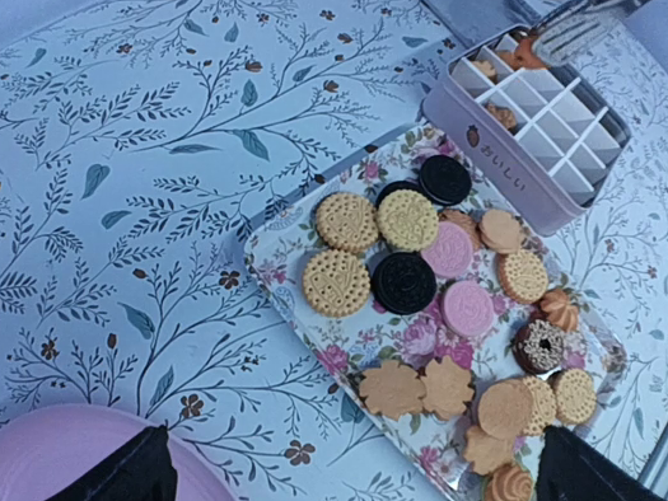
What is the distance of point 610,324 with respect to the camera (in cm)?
35.4

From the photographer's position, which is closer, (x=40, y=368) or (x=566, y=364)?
(x=40, y=368)

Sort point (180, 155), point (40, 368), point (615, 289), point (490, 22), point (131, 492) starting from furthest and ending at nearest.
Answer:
point (490, 22) → point (615, 289) → point (180, 155) → point (40, 368) → point (131, 492)

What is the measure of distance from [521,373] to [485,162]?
0.599ft

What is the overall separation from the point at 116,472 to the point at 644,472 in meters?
0.44

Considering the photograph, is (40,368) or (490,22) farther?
(490,22)

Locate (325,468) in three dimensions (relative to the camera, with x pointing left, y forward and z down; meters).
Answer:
(0.007, 0.261, 0.143)

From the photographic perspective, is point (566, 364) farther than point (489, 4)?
No

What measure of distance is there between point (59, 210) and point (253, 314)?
0.17 meters

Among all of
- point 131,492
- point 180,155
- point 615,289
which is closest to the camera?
point 131,492

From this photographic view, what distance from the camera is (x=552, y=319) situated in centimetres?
32.0

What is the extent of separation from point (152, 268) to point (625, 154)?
543mm

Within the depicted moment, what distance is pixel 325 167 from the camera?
1.132ft

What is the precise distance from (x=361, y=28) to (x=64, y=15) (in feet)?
1.07

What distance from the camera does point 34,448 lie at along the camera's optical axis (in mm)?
208

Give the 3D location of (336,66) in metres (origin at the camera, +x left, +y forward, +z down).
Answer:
(-0.001, 0.390, -0.176)

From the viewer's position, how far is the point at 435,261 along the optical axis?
32.0 cm

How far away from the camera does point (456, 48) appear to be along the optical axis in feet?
1.46

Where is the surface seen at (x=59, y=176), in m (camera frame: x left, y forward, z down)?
(0.216, 0.290, -0.056)

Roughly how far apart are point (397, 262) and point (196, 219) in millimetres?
149

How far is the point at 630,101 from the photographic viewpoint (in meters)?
0.51

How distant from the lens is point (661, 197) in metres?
0.45

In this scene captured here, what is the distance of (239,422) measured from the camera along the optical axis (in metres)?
0.26
